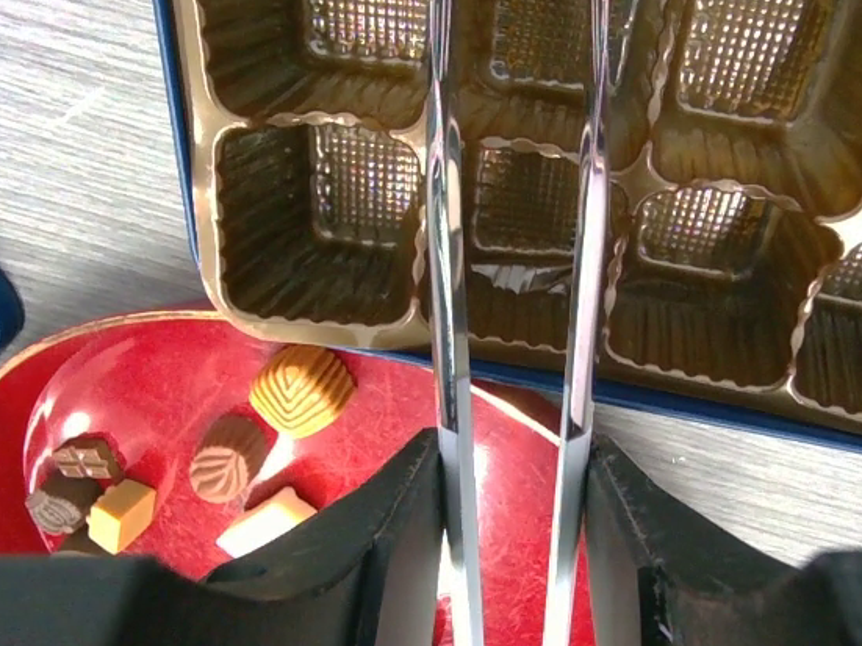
[request] Straight-line distance, the red plate @ (135, 377) to the blue tray @ (678, 405) (inches)? Answer in a sentence.
[reply] A string stretched from the red plate @ (135, 377) to the blue tray @ (678, 405) would measure 7.8in.
[request] Grasp planning: width of the chocolate @ (227, 460) (inches)? Answer in a sentence.
[reply] The chocolate @ (227, 460) has a width of 0.9in.
[request] Where along the depth axis is the red plate, counting from the camera (inches)? Answer in a sentence.
[reply] The red plate lies at roughly 9.6in from the camera.
